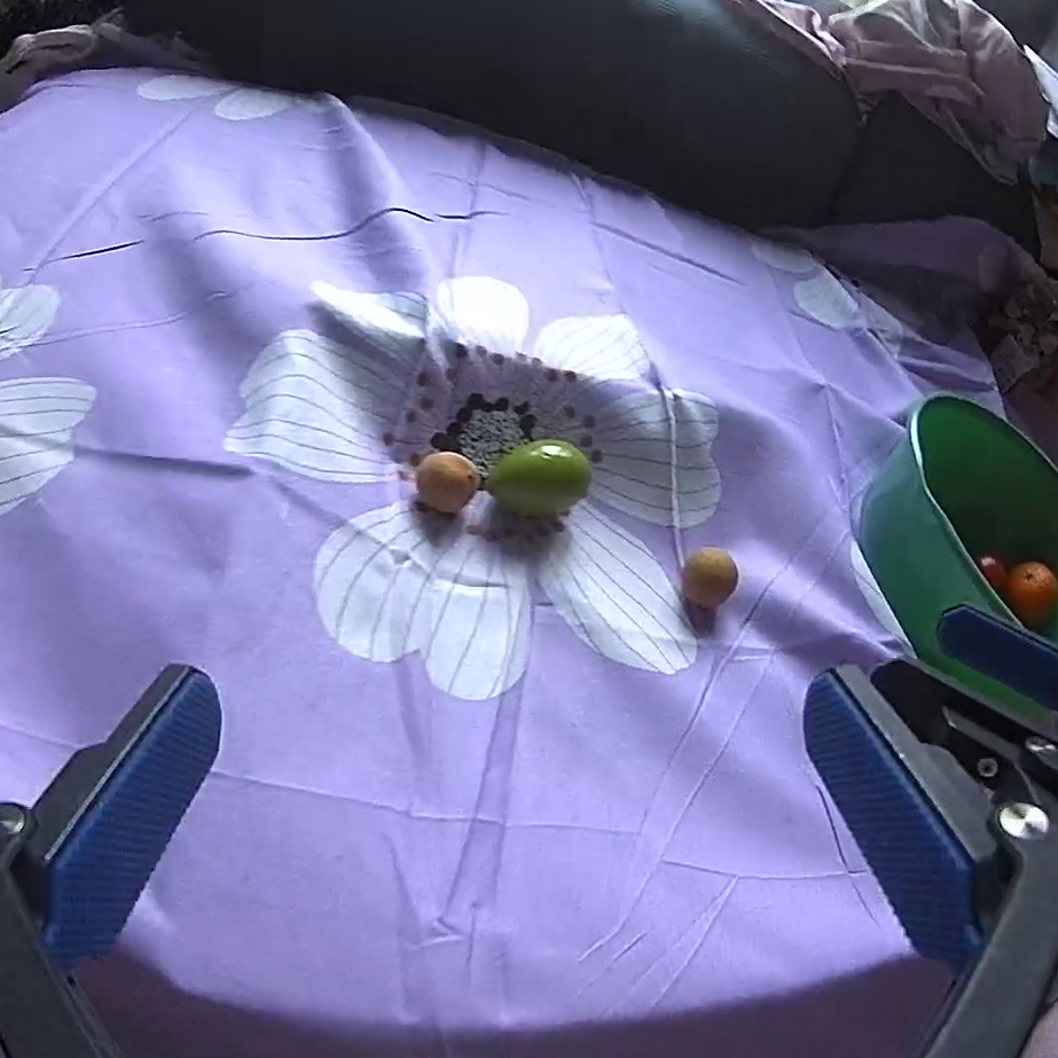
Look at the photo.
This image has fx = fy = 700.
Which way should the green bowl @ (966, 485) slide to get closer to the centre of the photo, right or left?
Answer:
left
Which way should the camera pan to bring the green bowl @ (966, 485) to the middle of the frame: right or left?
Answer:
right
